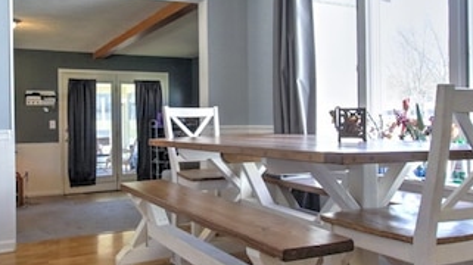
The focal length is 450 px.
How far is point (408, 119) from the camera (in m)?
2.531
